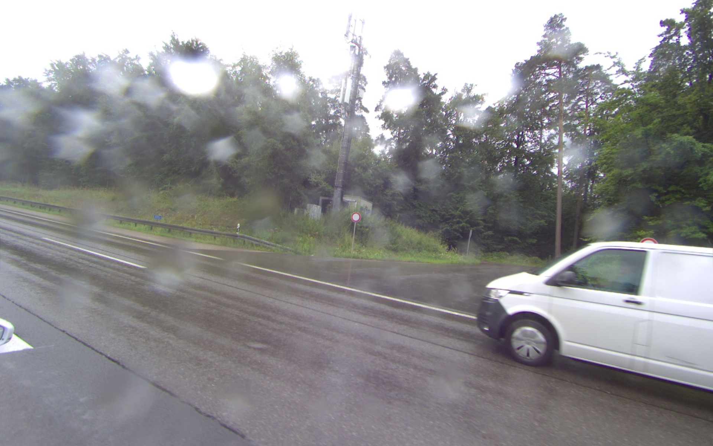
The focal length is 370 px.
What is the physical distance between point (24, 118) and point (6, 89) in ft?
29.2

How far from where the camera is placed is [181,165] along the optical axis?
3289cm

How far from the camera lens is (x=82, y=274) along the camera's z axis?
7.23 m

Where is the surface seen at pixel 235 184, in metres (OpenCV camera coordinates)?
(-10.88, -4.12, 32.47)

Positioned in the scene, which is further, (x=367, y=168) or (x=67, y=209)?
(x=367, y=168)

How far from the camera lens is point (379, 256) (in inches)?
899

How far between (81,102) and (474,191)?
51666mm

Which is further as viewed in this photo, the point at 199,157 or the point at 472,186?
the point at 472,186

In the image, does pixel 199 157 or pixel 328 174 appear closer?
pixel 199 157

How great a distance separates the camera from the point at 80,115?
1910 inches

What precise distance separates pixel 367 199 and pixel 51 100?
4760 cm

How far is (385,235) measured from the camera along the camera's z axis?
27.5 metres

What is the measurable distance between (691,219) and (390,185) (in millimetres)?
29020

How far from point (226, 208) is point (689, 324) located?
24.7 meters

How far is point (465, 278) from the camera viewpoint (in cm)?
1697

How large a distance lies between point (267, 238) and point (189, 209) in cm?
812

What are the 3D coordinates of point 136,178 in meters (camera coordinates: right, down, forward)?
(-21.99, -5.23, 36.32)

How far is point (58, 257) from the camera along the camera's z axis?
8.98 metres

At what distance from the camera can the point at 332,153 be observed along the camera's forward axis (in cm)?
4212

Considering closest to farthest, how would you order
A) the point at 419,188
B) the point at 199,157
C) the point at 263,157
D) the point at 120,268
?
the point at 120,268 → the point at 263,157 → the point at 199,157 → the point at 419,188

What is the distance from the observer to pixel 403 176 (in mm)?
49007

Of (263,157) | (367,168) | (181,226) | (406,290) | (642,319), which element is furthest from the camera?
(367,168)

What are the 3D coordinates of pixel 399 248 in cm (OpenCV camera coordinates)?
(310, 114, 2725)
